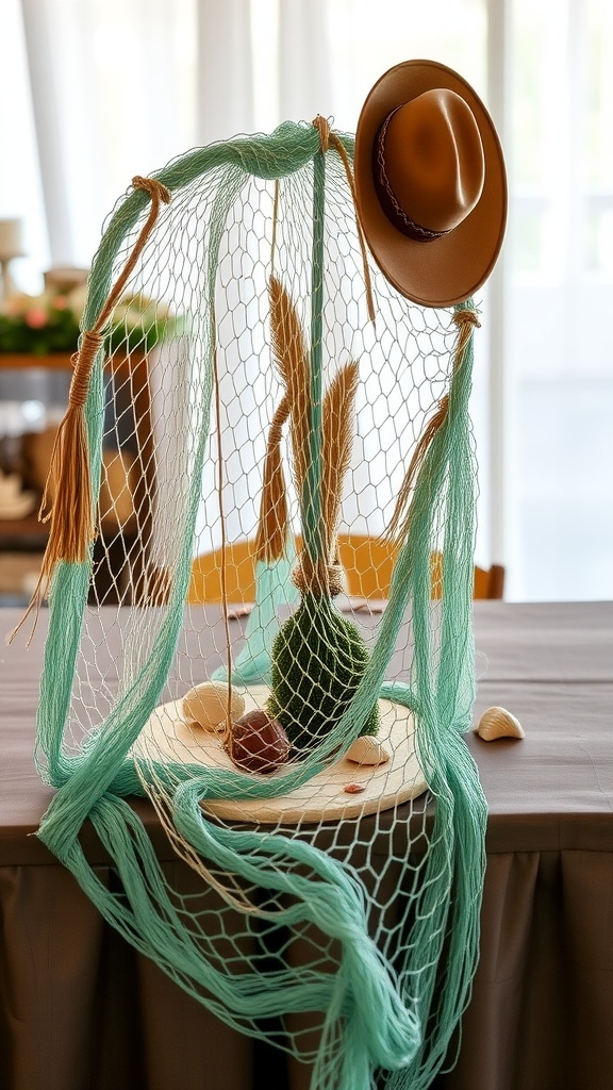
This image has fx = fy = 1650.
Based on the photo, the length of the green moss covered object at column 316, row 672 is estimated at 0.20 meters.
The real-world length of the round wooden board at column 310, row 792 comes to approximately 0.38 meters.
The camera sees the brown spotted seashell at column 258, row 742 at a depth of 2.15 meters.
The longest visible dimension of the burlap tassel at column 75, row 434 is 0.62 meters.
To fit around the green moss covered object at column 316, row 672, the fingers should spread 0.12 meters.
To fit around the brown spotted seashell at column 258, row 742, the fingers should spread 0.08 meters.
